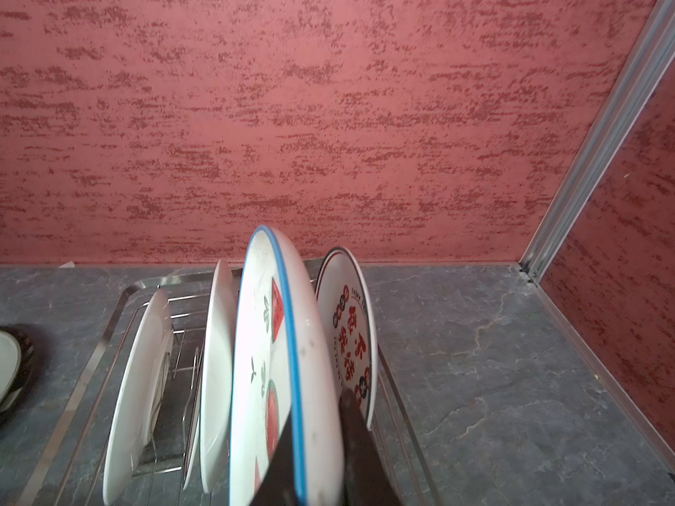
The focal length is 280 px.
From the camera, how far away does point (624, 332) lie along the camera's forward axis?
468 mm

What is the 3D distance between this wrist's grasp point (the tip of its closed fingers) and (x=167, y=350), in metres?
0.27

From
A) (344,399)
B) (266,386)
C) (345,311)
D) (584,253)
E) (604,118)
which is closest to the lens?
(344,399)

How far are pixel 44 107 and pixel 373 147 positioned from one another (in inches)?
19.75

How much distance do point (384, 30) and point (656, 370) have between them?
0.57 meters

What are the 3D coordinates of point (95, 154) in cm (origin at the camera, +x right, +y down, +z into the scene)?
(-39.7, -15.1, 43.8)

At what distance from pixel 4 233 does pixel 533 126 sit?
980 mm

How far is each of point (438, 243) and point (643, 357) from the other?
1.053ft

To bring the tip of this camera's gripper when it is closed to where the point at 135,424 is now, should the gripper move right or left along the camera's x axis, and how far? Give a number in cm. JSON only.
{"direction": "left", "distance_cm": 15.9}

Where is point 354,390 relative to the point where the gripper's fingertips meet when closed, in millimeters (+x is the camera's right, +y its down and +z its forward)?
(24, 84, 203)

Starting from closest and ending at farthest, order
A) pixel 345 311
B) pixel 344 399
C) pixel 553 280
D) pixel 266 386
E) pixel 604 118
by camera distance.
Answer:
pixel 344 399
pixel 266 386
pixel 345 311
pixel 604 118
pixel 553 280

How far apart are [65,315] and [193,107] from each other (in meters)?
0.40

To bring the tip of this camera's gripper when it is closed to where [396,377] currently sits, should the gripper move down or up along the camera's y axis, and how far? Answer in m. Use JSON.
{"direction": "down", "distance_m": 0.115}

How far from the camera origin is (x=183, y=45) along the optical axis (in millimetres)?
357

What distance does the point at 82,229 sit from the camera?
0.53 meters

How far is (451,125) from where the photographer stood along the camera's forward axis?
452mm

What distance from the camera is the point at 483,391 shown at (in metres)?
0.40

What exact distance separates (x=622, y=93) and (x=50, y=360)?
0.91m

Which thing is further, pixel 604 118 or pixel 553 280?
pixel 553 280

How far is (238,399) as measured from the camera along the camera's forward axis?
0.21 m

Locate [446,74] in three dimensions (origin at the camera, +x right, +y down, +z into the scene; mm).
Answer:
(152, -237, 407)

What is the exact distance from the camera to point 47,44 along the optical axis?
13.61 inches

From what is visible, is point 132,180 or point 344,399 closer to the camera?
point 344,399

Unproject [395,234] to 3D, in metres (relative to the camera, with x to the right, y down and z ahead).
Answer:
(0.112, -0.036, 0.570)

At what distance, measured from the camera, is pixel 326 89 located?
404mm

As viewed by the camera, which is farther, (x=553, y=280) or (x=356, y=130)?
(x=553, y=280)

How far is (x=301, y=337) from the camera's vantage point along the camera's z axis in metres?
0.08
